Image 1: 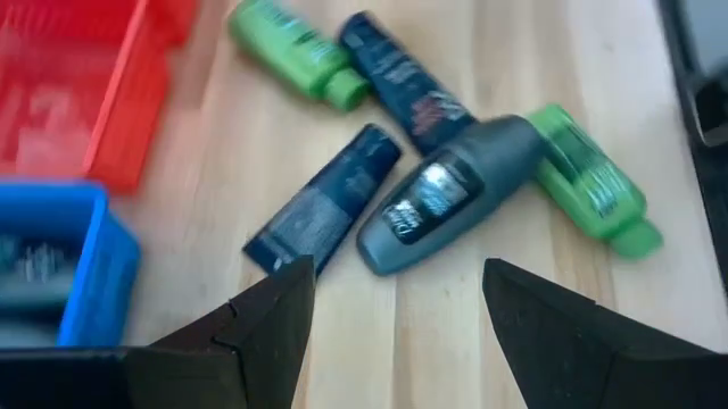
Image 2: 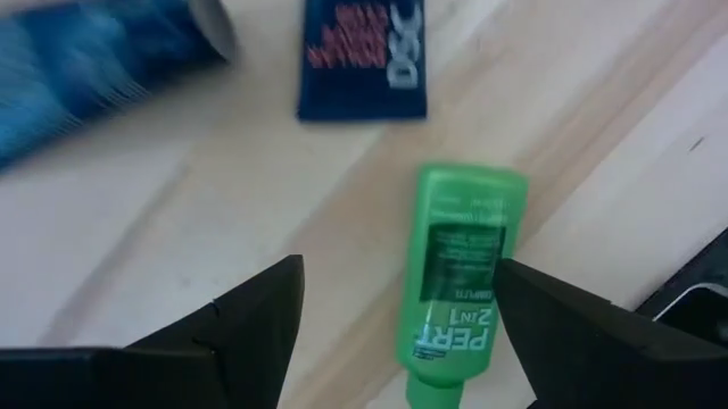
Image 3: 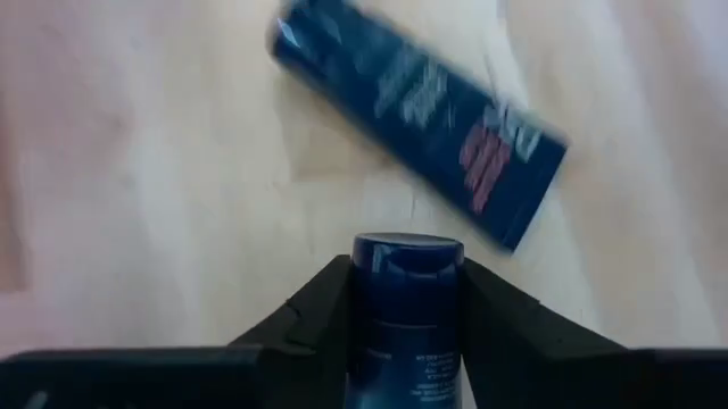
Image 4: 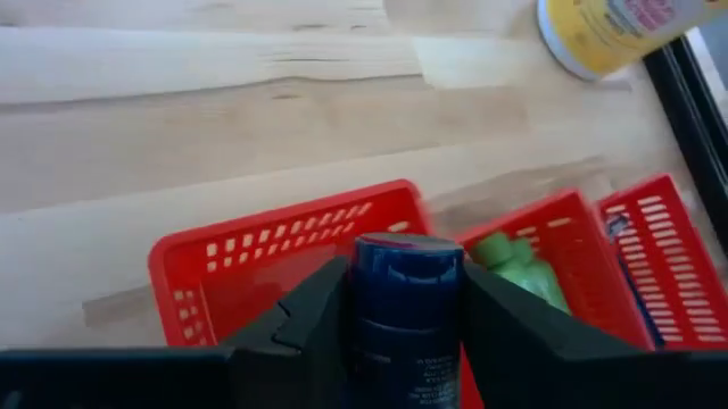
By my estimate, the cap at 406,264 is 0.084 meters from the camera.
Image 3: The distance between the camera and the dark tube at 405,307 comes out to 0.087 meters.
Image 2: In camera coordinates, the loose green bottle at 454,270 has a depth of 0.130 meters.
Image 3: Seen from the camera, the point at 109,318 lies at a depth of 0.116 meters.
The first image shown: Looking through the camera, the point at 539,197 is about 0.228 meters away.
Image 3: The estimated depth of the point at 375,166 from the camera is 0.128 meters.
